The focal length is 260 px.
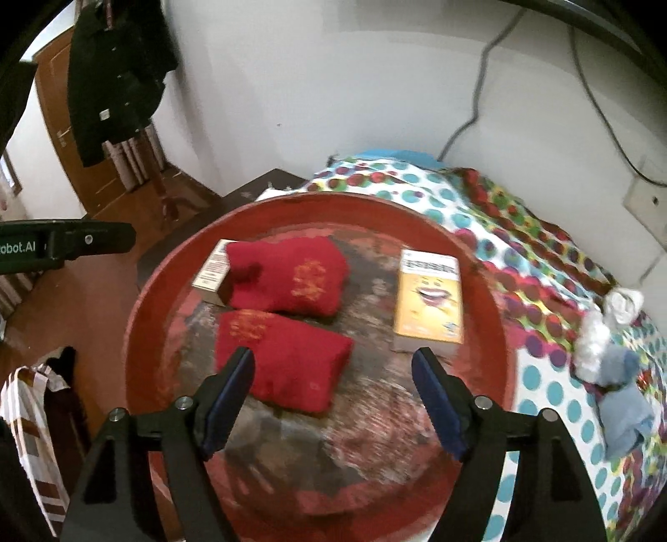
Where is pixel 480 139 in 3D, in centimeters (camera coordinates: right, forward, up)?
(21.4, 28.3, 20.9)

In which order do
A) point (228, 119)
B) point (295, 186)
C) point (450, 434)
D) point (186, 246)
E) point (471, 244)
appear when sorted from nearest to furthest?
point (450, 434) → point (186, 246) → point (471, 244) → point (295, 186) → point (228, 119)

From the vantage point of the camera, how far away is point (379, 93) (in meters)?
0.343

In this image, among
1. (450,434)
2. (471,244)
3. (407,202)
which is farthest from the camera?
(407,202)

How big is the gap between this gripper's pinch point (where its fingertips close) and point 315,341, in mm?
35

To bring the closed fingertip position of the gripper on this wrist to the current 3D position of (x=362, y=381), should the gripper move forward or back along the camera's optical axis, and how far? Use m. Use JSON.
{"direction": "forward", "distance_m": 0.054}

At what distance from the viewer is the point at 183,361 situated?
0.195 m

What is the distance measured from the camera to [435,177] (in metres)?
0.311

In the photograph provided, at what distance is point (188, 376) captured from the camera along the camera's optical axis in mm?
186

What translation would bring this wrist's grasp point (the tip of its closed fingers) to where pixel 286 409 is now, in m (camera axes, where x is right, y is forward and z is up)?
(-0.035, 0.043, -0.057)

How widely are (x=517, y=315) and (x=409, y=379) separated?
13.4cm

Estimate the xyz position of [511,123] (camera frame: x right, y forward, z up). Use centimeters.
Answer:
(24.0, 23.1, 21.5)

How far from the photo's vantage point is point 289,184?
0.627 m

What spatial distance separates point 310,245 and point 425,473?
197 millimetres

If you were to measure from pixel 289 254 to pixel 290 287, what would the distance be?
0.087ft

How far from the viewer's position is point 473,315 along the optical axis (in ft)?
0.658

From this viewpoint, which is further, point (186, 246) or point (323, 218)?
point (323, 218)

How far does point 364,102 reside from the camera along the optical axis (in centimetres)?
37.7

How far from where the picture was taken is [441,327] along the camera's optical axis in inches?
6.87

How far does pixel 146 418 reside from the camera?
0.202ft

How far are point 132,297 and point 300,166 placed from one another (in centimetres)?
109.4

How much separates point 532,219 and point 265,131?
688 mm

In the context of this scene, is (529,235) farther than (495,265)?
Yes

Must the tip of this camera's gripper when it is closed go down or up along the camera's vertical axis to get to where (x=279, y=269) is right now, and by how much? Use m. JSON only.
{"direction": "up", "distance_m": 0.047}

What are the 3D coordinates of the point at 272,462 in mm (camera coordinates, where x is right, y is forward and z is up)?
(-43, 146, -127)

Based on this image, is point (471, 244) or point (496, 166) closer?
point (471, 244)

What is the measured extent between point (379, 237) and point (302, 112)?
42.0cm
